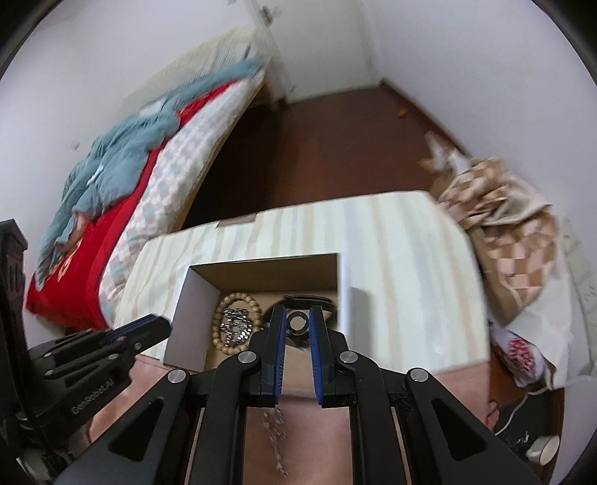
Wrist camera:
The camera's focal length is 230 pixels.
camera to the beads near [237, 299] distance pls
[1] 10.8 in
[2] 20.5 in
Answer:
1
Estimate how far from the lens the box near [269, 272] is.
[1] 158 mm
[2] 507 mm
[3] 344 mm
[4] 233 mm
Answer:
4
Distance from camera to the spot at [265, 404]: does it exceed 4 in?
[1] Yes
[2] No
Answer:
2
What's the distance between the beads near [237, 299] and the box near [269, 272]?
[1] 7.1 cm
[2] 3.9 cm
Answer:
1
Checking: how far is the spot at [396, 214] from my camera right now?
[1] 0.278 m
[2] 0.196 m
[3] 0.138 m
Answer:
1
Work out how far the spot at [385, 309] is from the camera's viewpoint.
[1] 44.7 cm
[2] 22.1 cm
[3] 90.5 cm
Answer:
2
